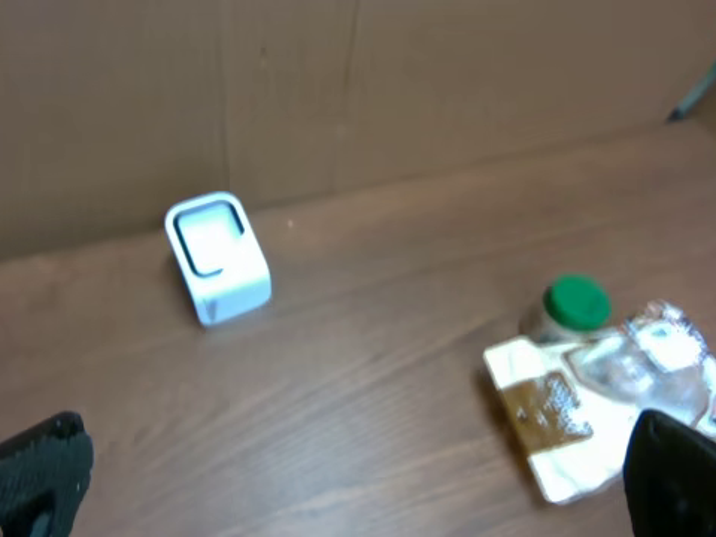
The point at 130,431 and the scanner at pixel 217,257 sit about 0.199 m from each other.
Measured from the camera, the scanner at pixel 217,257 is 0.524 m away.
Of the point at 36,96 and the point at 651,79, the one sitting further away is the point at 651,79.
